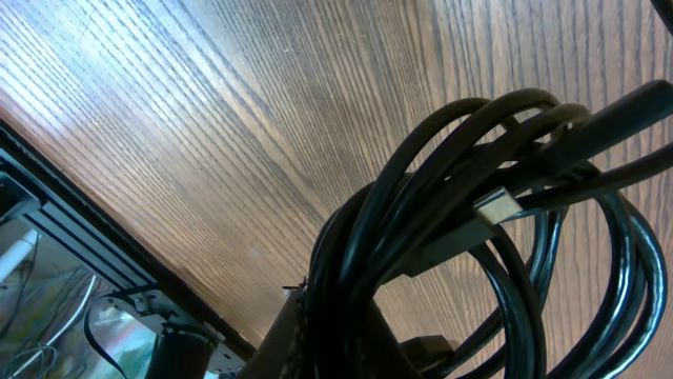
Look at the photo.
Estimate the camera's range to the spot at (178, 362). Looks like 37.0 cm.
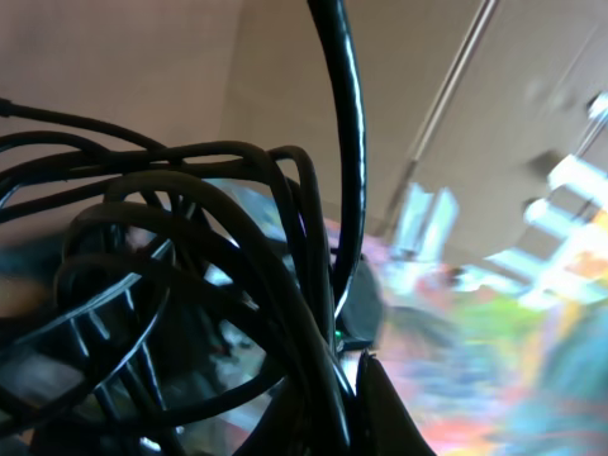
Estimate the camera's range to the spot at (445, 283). Looks like 106.0 cm.
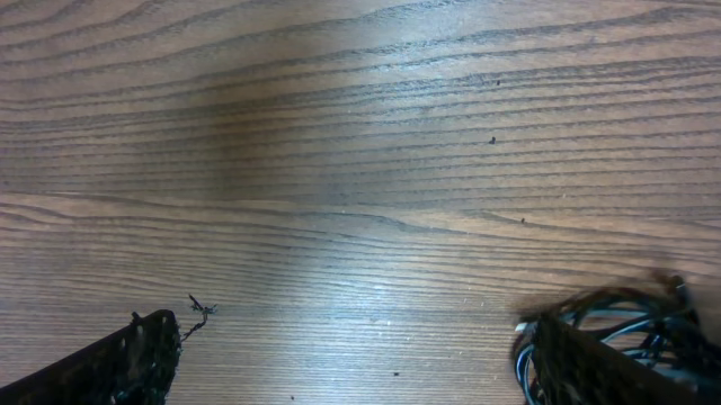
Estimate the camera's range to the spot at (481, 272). Looks like 24.0 cm.
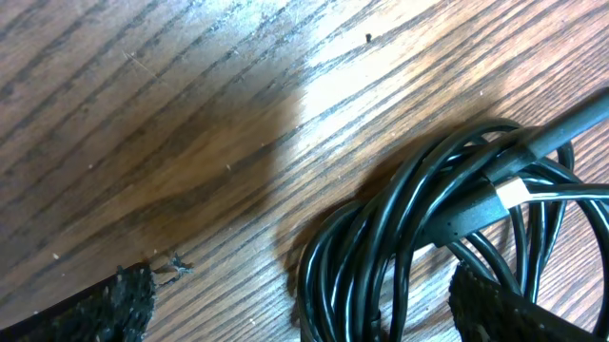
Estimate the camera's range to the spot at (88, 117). Looks like 8.1 cm.
